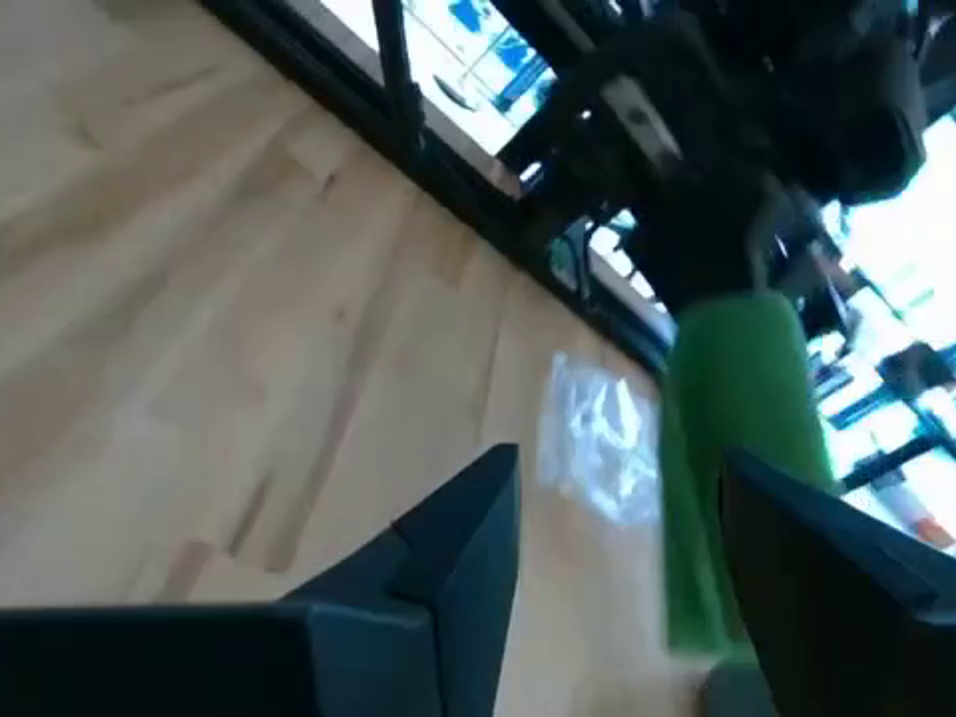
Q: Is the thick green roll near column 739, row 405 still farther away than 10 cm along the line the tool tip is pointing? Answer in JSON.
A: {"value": false}
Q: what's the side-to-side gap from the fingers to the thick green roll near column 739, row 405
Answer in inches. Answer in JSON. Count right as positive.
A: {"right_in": 1.6}
